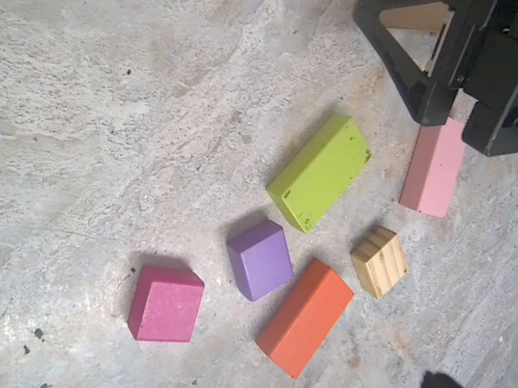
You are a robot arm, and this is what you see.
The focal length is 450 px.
(1) Toward the green block at (328, 164) in the image: is the magenta cube at (170, 290) moved up or down?
Solution: Up
(2) Keeping the pink block at (440, 147) where it is, which way must the magenta cube at (170, 290) be moved to reach it, right or left?
Solution: Right
(3) To bring the green block at (328, 164) to the magenta cube at (170, 290), is the motion to the right or to the left in the image?
Solution: Left
(4) Fingers open to 0.02 meters. Is the magenta cube at (170, 290) narrow enough for them? Yes or no?
Solution: No
(5) Check this for me: is the green block at (328, 164) narrower than 0.02 meters? Yes or no?
Solution: No
(6) Which direction in the image, down or up, should the magenta cube at (170, 290) be moved toward the pink block at (440, 147)?
Solution: Up
